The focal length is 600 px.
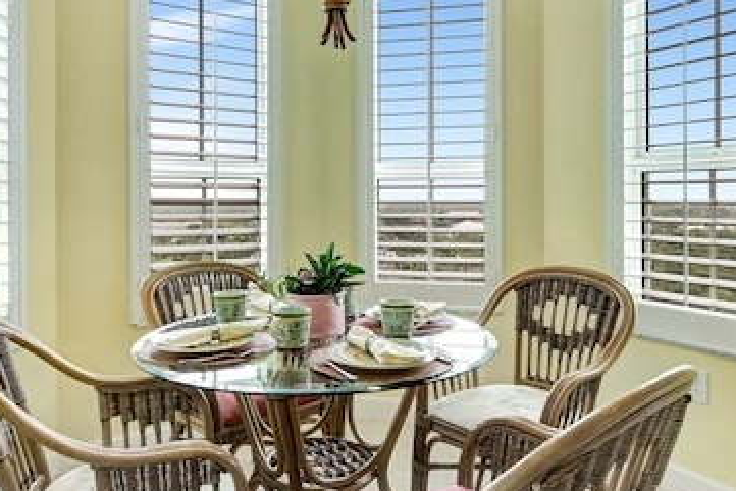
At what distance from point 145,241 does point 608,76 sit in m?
2.43

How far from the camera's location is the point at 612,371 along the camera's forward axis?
2.96 meters

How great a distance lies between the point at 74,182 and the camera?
282 cm

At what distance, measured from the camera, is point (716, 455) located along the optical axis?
258 centimetres

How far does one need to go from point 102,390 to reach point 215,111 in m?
1.73

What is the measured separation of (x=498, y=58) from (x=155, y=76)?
1.82 metres

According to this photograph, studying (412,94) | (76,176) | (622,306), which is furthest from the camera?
(412,94)

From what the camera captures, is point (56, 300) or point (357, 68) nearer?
point (56, 300)

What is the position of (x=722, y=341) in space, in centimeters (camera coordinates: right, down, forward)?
(145, 38, 247)

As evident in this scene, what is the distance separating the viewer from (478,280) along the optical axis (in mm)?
3333

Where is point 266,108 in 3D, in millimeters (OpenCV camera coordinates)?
(-572, -777, 3308)

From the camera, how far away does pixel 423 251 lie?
340 cm

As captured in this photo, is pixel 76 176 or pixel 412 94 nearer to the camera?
pixel 76 176

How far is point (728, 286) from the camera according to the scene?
2.44 m

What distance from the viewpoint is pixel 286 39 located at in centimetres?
334

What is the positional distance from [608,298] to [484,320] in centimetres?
52

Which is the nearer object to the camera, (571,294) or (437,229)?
(571,294)

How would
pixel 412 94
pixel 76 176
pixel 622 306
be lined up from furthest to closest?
1. pixel 412 94
2. pixel 76 176
3. pixel 622 306

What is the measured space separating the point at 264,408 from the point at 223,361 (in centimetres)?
75

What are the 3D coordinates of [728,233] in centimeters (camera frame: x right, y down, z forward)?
(147, -6, 244)

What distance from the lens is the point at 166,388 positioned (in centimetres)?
190

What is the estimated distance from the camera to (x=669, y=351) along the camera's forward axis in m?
2.71

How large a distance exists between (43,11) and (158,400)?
1.91 meters
